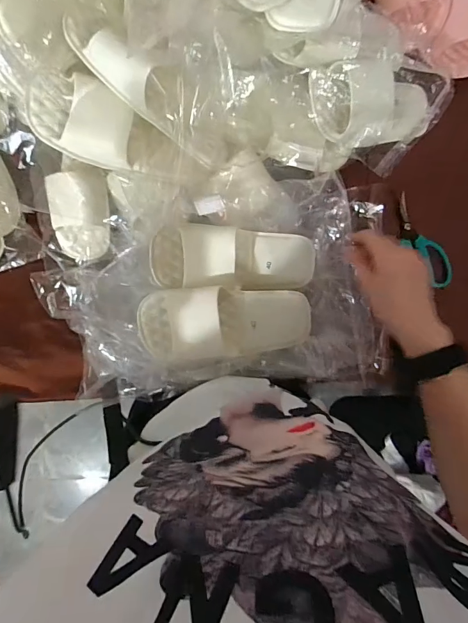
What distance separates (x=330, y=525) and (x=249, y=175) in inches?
17.43

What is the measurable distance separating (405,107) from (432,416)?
44.2cm

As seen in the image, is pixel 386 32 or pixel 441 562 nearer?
pixel 441 562

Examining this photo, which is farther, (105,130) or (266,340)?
(266,340)

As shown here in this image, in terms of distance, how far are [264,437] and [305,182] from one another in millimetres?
339

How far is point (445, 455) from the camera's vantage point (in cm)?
39.3

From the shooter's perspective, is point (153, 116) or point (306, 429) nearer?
point (306, 429)

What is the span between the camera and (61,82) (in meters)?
0.462

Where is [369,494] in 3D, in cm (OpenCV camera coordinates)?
(8.9, 12.0, 25.5)

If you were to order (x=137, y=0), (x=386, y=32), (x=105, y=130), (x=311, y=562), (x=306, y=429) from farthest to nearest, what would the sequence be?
(x=386, y=32), (x=105, y=130), (x=137, y=0), (x=306, y=429), (x=311, y=562)

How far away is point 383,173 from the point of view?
0.533m

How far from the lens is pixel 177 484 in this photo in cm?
28.1

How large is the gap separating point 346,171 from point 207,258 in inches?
10.62

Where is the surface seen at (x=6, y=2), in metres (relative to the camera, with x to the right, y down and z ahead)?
(-0.252, -0.342, 0.414)

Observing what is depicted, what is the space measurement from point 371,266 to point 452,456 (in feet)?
0.688

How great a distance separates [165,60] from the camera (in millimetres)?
441

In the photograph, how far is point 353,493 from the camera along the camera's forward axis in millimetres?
256

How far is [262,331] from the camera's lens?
1.743 ft

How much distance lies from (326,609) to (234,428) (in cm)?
17.9

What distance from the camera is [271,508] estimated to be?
25.5 cm

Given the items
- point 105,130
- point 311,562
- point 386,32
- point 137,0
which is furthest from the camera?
point 386,32

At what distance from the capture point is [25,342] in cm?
57.3

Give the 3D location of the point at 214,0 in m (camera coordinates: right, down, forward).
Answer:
(-0.021, -0.330, 0.403)
